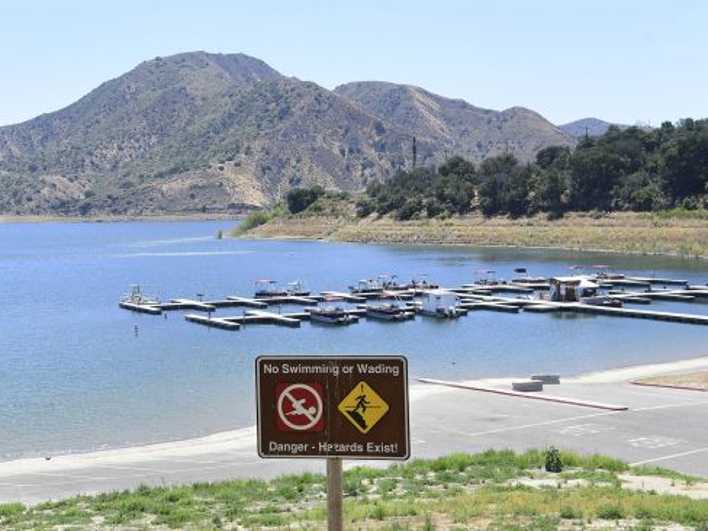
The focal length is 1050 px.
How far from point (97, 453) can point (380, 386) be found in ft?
101

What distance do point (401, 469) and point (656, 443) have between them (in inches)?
364

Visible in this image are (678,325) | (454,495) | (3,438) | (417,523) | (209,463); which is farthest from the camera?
(678,325)

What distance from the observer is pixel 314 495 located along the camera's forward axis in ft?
78.9

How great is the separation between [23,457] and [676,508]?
1018 inches

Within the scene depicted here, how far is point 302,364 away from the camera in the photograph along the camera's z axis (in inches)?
336

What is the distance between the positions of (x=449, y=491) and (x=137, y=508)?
682cm

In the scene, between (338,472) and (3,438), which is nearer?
(338,472)

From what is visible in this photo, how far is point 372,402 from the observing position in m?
8.37

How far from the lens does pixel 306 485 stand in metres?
25.6

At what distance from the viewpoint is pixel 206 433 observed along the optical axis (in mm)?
40348

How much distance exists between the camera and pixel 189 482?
97.2 feet

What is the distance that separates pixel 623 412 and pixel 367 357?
30.8m

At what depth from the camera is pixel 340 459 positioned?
873 centimetres

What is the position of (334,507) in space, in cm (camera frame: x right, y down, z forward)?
(-17, 206, 899)

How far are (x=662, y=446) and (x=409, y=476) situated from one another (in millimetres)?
9530

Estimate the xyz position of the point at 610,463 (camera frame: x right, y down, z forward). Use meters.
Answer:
(6.49, 5.02, 26.68)

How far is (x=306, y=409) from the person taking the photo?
854cm

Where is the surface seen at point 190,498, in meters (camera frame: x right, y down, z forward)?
(-3.71, 5.30, 23.99)

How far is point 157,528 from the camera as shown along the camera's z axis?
2029cm

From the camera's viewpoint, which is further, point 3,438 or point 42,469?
point 3,438

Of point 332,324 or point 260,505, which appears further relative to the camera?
point 332,324

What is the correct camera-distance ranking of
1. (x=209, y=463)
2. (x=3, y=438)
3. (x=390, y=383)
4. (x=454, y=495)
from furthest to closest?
(x=3, y=438) → (x=209, y=463) → (x=454, y=495) → (x=390, y=383)
